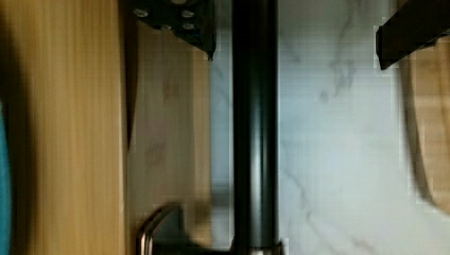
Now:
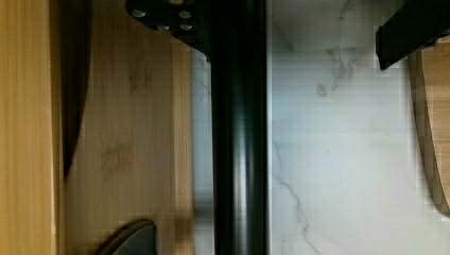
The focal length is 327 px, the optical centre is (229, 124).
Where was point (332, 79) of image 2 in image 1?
[334, 87]
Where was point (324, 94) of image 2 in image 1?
[326, 101]
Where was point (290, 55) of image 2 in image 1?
[297, 65]
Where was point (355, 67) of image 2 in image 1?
[354, 76]
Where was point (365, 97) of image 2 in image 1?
[363, 103]
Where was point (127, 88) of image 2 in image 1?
[162, 99]
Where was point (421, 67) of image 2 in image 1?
[411, 79]
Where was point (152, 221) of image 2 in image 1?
[178, 206]
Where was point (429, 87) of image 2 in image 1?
[418, 97]
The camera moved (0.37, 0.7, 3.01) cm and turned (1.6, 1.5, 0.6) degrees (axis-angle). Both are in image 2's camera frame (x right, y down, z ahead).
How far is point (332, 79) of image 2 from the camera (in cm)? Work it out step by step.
Same point in image 1: (334, 87)
Lens distortion: small
Without the rotation = (334, 87) rotated by (-1.6, -1.5, -0.6) degrees = (324, 95)
Parallax in y = 95 − 79 = 16 px
Pixels from centre = 95 − 124 = -29 px
Depth = (focal length × move down − pixels from centre × move ahead) ÷ parallax = (327 × 0.7 − (-29) × 3.01) ÷ 16 = (228.9 − (-87.29)) ÷ 16 = 316.19 ÷ 16 = 19.8 cm
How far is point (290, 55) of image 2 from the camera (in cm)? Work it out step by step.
Same point in image 1: (297, 65)
Lens distortion: small
Without the rotation = (297, 65) rotated by (-1.6, -1.5, -0.6) degrees = (287, 74)
Parallax in y = 74 − 55 = 19 px
Pixels from centre = 74 − 124 = -50 px
Depth = (focal length × move down − pixels from centre × move ahead) ÷ parallax = (327 × 0.7 − (-50) × 3.01) ÷ 19 = (228.9 − (-150.5)) ÷ 19 = 379.4 ÷ 19 = 20.0 cm
